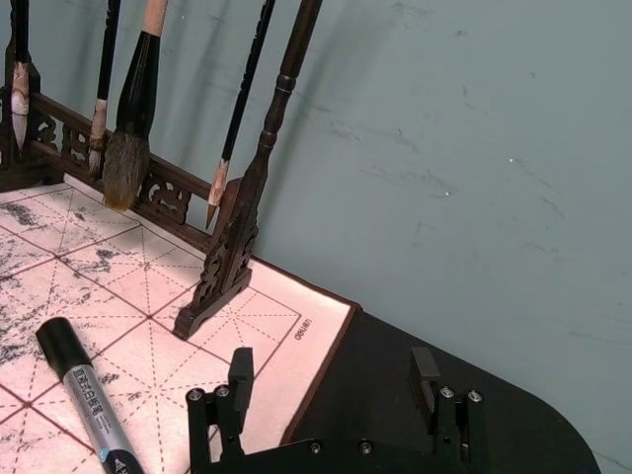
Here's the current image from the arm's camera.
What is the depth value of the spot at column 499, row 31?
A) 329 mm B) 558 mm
A
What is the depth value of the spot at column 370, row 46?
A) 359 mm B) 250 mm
A
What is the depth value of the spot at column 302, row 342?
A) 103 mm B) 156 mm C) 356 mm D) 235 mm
C
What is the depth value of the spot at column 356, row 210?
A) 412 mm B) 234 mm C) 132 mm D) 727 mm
A
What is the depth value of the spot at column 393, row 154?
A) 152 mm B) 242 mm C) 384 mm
C
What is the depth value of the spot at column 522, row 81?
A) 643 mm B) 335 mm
B
